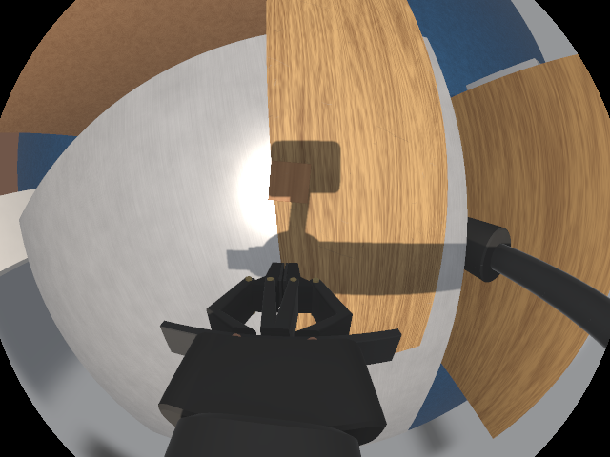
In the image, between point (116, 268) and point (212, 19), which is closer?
point (116, 268)

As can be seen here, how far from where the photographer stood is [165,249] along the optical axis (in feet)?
0.65

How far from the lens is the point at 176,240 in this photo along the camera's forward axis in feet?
0.65

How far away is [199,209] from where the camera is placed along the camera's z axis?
0.19 m

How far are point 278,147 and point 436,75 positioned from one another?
0.22 meters

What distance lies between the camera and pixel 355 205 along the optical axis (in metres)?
0.20

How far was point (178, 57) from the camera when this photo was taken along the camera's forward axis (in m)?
0.39

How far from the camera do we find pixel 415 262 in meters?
0.22

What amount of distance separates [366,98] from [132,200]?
29.3cm

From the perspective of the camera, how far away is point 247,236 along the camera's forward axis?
0.657 ft

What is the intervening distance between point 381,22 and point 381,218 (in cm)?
25.7

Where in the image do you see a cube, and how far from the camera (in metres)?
(289,182), 0.158 metres

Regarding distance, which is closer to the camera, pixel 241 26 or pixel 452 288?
pixel 452 288

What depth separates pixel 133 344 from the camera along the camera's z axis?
0.24m

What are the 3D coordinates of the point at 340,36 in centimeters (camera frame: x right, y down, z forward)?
(4.0, -21.7, 15.2)

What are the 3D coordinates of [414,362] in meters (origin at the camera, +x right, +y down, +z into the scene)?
(0.195, 0.239, 0.268)

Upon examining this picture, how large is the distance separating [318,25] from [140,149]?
25.3 cm

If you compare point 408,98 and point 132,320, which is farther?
point 132,320
